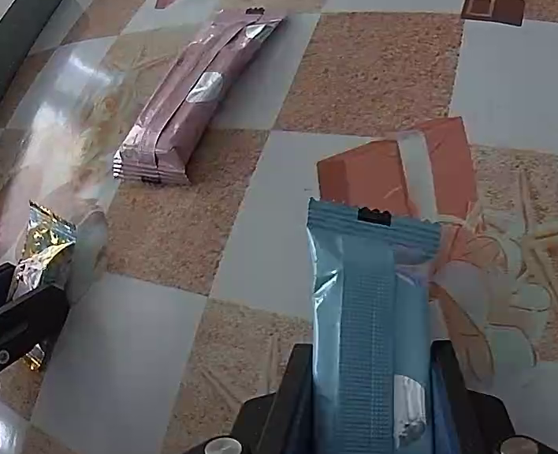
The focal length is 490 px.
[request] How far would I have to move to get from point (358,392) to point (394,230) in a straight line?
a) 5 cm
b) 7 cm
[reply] a) 5 cm
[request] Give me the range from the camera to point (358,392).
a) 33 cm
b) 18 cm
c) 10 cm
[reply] c) 10 cm
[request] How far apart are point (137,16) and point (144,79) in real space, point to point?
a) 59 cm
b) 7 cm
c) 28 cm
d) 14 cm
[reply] b) 7 cm
